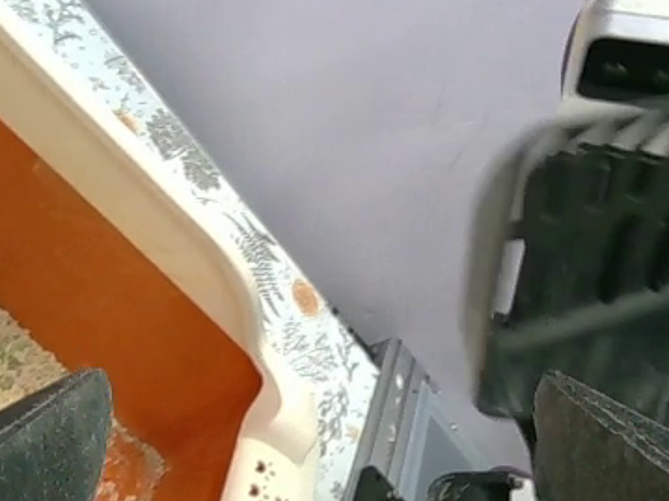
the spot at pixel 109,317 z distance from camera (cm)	42.8
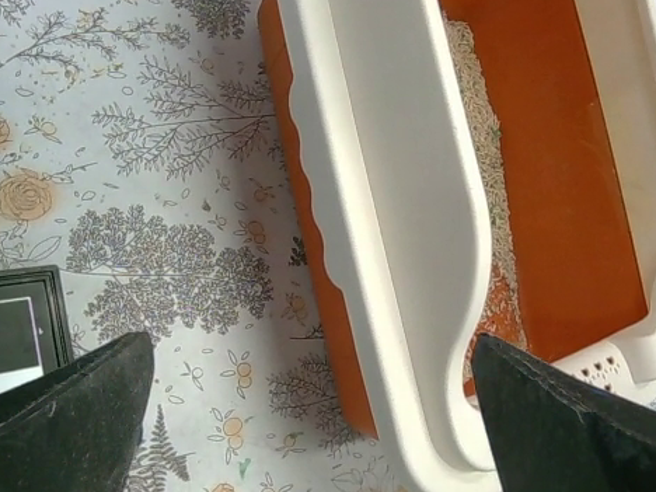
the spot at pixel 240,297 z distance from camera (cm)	36.2
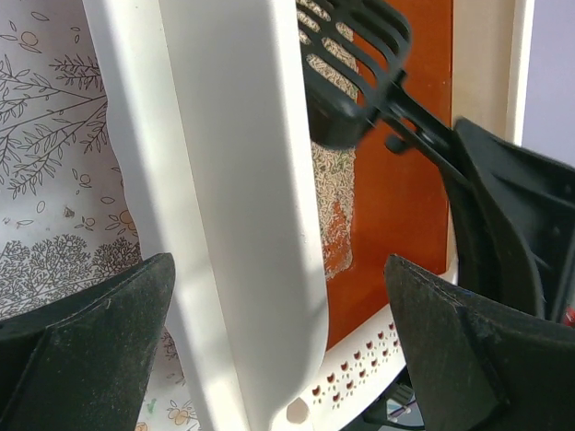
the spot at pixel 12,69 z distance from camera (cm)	19.7
